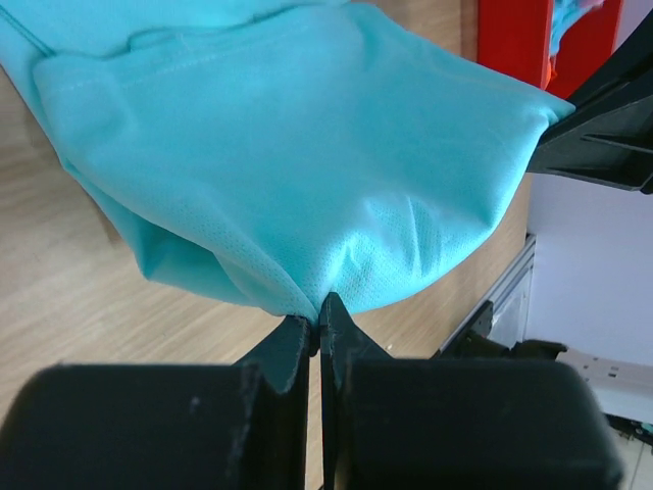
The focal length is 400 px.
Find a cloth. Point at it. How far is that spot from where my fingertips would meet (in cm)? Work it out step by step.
Where the fingertips would meet: pixel (318, 296), depth ≈ 14.9 cm
Cloth: pixel (287, 157), depth ≈ 19.4 cm
Ahead = object depth − fingertip depth = 19.4 − 14.9 = 4.5 cm
Right of the fingertips ≈ -1.6 cm
Down from the fingertips ≈ -6.2 cm
Distance = √(ahead² + right² + down²) = √(4.5² + (-1.6)² + (-6.2)²) = 7.8 cm
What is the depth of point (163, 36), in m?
0.20
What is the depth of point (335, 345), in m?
0.09
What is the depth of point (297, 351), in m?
0.09
